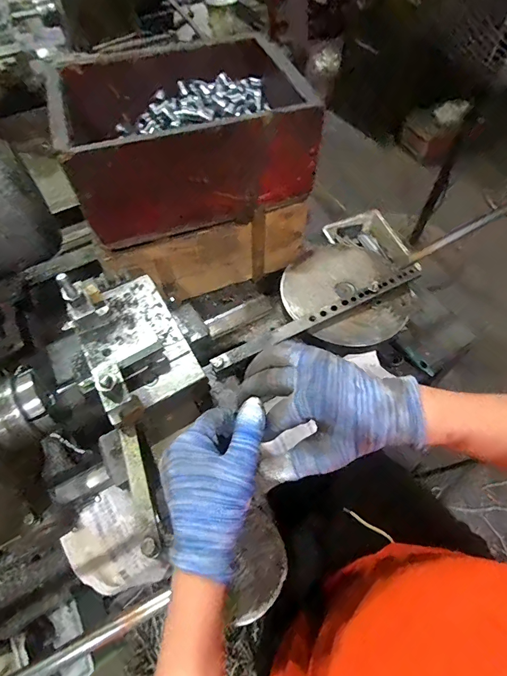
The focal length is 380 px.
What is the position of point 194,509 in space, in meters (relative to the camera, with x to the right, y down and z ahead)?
(-0.042, 0.122, 0.268)

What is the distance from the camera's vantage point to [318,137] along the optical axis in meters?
0.544

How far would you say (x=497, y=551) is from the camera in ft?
1.650

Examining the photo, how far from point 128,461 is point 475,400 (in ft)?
1.140

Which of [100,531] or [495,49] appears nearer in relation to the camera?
[100,531]

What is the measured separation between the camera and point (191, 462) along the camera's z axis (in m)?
0.276

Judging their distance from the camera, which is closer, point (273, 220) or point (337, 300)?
point (337, 300)

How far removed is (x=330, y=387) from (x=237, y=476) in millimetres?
94

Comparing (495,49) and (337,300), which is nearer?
(337,300)

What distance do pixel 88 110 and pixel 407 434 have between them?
658 mm

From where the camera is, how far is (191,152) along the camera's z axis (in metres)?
0.494

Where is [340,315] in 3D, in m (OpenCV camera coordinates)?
(0.122, -0.032, 0.532)

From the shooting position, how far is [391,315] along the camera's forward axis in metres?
0.541

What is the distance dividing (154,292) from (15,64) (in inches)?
31.00

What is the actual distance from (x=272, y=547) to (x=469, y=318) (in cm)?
165.2

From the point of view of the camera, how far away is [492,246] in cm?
197.8

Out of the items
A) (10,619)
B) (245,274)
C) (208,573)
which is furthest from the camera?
(245,274)

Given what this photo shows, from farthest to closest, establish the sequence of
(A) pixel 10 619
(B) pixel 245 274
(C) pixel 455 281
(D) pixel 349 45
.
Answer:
1. (D) pixel 349 45
2. (C) pixel 455 281
3. (B) pixel 245 274
4. (A) pixel 10 619

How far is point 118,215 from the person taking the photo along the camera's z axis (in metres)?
0.531

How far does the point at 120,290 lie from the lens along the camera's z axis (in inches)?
19.61

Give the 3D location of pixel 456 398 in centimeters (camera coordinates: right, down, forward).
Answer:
(17.5, 5.2, 32.4)

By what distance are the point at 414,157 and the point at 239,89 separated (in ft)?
6.904

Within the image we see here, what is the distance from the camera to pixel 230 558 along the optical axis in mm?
264
